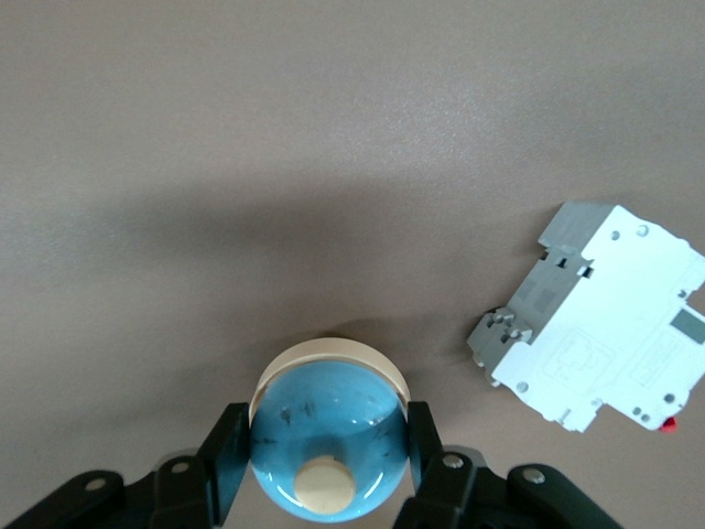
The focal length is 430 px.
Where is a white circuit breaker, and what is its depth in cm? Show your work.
Location: (600, 320)
Edges: (545, 419), (668, 233)
Span in pixels = sqrt((668 - 545)^2 + (419 - 233)^2) = 223 px
True span: about 7.7 cm
Distance = focal length * true span / span in pixels = 430 * 7.7 / 223 = 14.8 cm
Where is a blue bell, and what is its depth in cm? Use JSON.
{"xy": [328, 435], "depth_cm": 13.0}
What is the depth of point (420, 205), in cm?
17.2
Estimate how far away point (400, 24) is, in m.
0.159
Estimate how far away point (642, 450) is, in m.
0.194
